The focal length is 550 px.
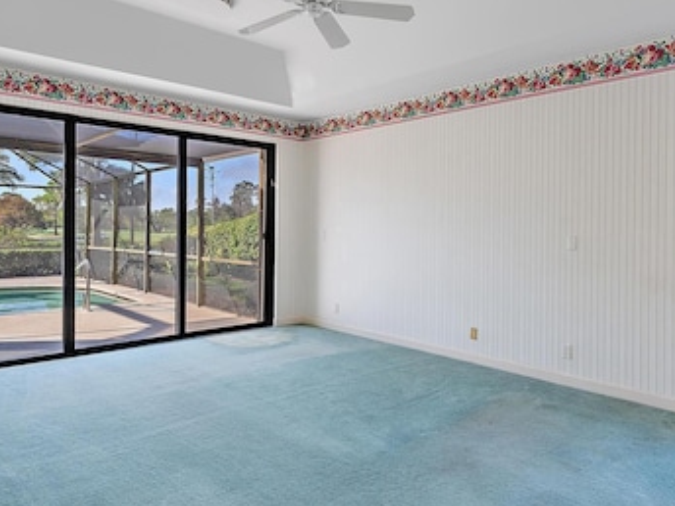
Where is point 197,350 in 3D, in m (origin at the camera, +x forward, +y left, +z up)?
(5.46, 1.36, -0.94)

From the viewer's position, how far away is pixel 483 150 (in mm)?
4939

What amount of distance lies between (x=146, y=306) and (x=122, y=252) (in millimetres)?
714

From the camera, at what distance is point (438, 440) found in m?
3.27

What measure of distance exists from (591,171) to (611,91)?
618 millimetres

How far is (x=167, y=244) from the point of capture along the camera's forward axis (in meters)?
5.99

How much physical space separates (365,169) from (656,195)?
308 cm

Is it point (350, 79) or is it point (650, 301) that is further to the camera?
point (350, 79)

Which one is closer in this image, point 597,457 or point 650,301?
point 597,457

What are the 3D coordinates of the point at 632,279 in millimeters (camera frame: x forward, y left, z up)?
(3996, -2194, -191)

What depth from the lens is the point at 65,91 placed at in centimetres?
504

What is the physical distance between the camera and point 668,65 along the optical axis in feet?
12.3

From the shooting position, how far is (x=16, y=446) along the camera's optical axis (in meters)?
3.19

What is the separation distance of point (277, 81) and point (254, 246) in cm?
208

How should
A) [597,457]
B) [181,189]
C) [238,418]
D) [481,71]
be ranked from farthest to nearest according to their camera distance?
[181,189], [481,71], [238,418], [597,457]

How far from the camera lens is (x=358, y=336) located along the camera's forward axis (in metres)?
6.21

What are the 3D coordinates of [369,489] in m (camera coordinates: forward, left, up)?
(2.69, -0.16, -1.13)

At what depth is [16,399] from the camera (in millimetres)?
4000

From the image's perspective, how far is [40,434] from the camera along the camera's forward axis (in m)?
3.36

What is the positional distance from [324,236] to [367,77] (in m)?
2.31

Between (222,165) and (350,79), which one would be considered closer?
(350,79)

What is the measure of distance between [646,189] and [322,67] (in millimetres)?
2990

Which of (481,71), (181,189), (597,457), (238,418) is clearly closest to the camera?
(597,457)
